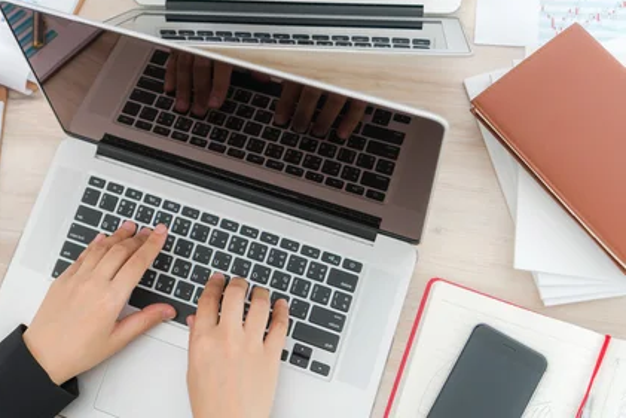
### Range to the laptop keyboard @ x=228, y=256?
Approximately 115.2 centimetres.

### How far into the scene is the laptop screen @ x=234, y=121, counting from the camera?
Roughly 108.0 centimetres from the viewpoint.

